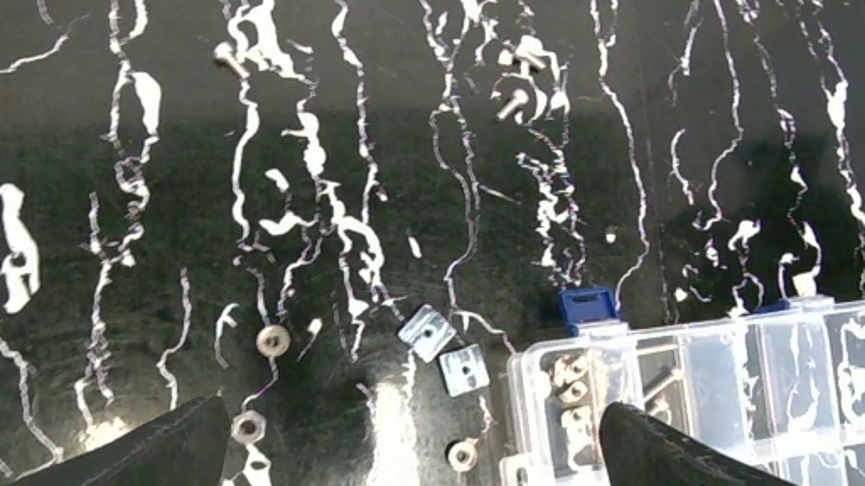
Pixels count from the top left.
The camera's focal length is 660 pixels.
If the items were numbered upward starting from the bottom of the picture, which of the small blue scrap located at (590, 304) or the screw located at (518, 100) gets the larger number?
The screw
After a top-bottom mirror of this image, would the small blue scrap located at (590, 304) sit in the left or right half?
Right
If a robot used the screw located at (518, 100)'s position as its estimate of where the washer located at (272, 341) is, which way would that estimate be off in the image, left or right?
Right
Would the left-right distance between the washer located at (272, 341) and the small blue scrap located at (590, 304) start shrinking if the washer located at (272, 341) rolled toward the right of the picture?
Yes
